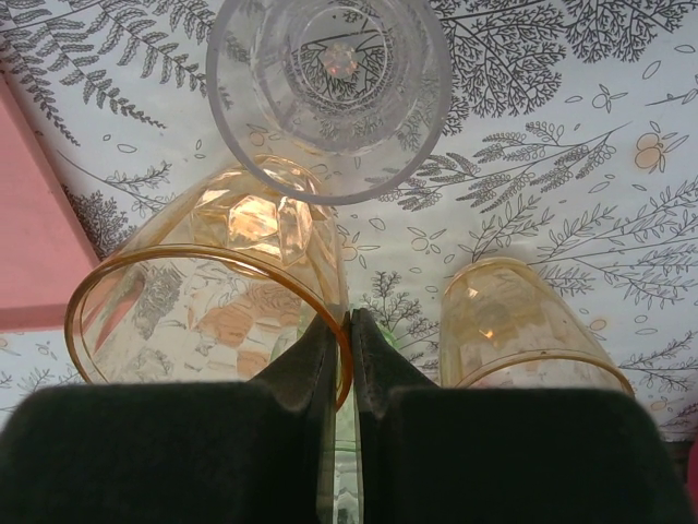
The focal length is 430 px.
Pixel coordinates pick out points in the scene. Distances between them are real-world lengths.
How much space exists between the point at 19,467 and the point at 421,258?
200 mm

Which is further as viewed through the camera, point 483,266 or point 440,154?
point 483,266

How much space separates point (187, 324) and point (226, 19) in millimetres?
103

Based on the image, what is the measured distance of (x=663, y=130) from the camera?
0.592 feet

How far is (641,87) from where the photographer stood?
0.564ft

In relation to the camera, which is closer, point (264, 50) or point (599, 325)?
point (264, 50)

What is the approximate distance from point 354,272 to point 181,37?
0.430 ft

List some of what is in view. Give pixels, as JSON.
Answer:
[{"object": "orange glass", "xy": [219, 278]}, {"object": "clear tumbler", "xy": [328, 88]}, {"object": "amber tumbler", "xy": [219, 307]}]

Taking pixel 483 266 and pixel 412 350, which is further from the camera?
pixel 412 350

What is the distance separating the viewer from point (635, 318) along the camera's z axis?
0.236 metres

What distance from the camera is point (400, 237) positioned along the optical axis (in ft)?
0.704

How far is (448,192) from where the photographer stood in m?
0.200

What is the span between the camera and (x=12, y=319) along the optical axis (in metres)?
0.249

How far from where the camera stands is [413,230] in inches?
8.35

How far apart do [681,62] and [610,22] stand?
0.113 feet

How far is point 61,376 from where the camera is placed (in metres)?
0.284

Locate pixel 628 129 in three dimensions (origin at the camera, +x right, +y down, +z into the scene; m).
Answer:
(0.118, -0.056, 0.181)

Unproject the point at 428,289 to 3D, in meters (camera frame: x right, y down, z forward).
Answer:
(0.041, 0.016, 0.232)
